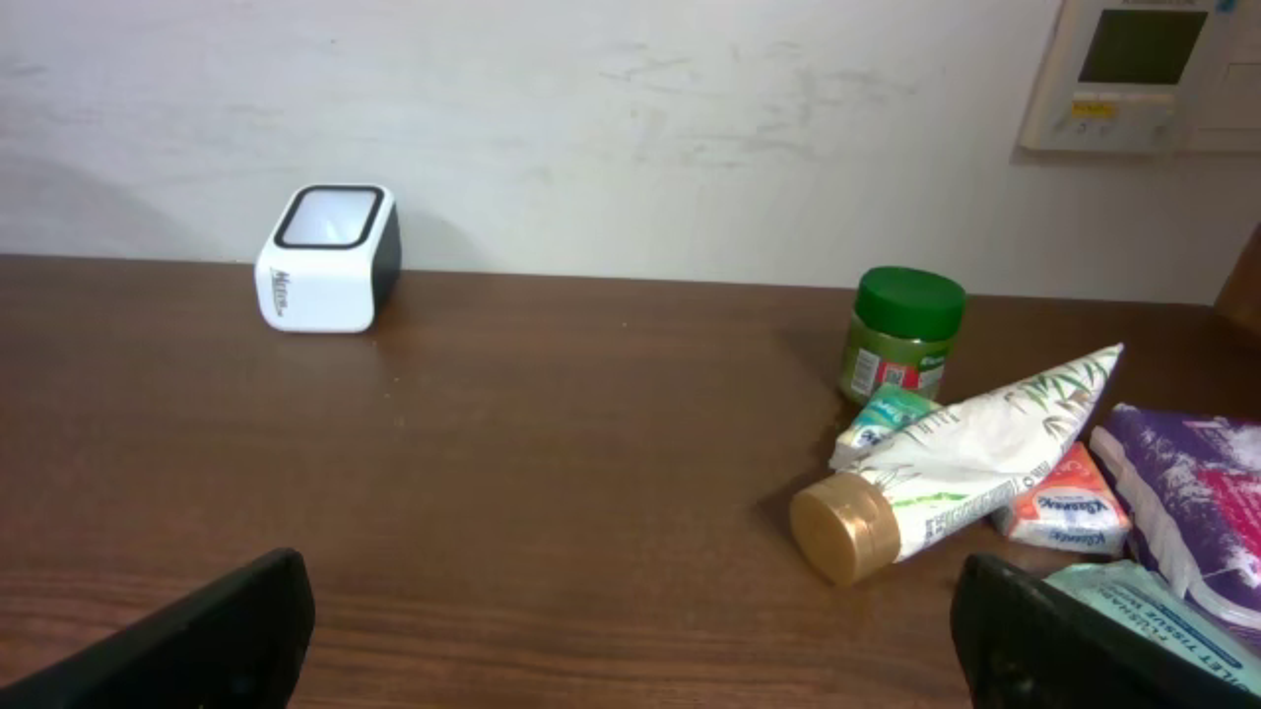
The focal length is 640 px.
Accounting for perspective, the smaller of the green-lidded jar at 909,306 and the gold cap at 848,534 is the gold cap.
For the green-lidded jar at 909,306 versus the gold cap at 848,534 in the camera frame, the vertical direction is up.
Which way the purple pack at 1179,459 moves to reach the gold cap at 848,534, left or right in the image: left.
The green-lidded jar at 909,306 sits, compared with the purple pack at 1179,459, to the left in the photo.
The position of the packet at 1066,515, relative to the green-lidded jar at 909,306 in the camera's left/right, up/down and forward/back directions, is 5 cm to the right, 11 cm down and 7 cm back.
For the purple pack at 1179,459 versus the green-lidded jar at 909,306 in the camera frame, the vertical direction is down.
